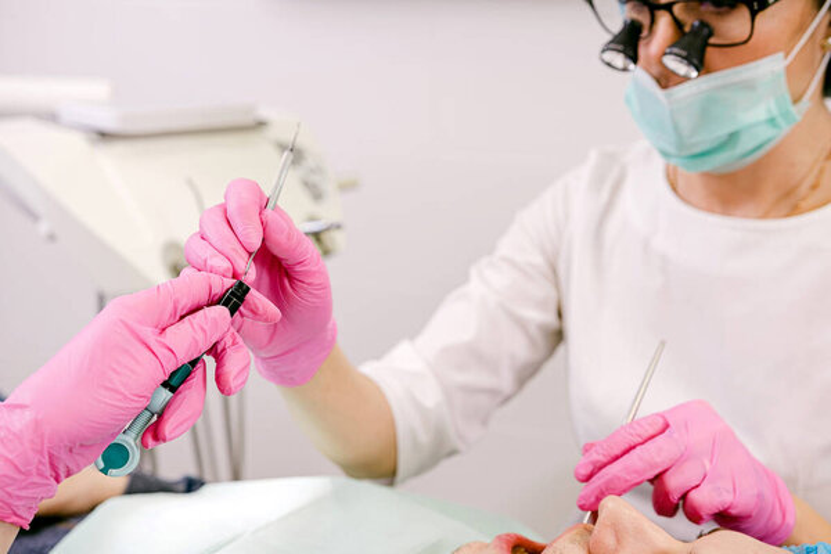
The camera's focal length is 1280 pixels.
> Find the distance between the white uniform sleeve at <477, 341> and the camera. Answer in metres.
0.959 m
> What depth does the camera see the pink latex glove at <689, 472> at? Answer in metres.
0.753 m
> For this image, determine the depth of the metal rod at <639, 396>. Answer in metres.
0.754 m
> Where along the depth axis is the spot at pixel <788, 306>, counting from the camera? Answer in metres.
0.864 m
> Need depth of the spot at pixel <148, 245> from the camera. Answer in metres.
0.931 m
> Which lies at a shorter distance from the camera: the spot at pixel <394, 13> or the spot at pixel <729, 208>?
The spot at pixel <729, 208>
> What distance separates the pink latex glove at <689, 472> from the white uniform sleeve at <477, 341>? Answer in metres.
0.245 m
